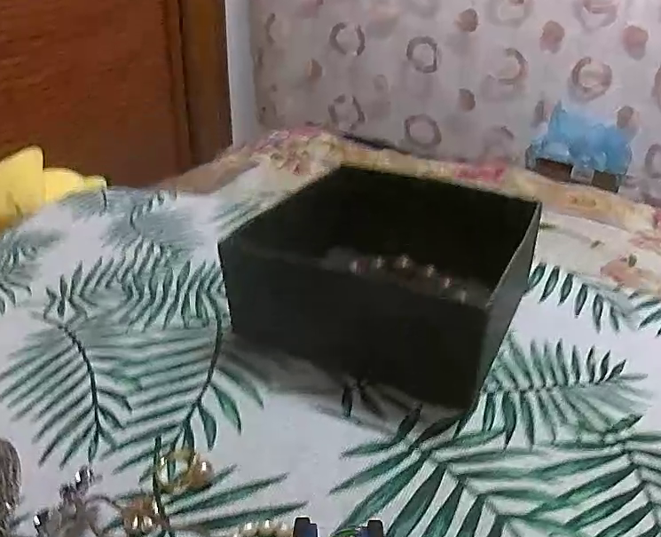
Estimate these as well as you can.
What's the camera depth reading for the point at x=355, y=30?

The camera is 2.08 meters from the point at x=355, y=30.

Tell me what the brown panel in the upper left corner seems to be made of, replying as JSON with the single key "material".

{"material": "wood"}

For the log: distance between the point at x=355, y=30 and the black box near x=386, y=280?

I'd say 2.11 meters.

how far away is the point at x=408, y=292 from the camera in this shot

It's 0.21 meters away.

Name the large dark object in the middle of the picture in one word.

Box

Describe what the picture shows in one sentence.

An open black box with some beads visible inside sits on a white cloth printed with green leaves, with jewelry in the lower left and a wall patterned with circles behind.

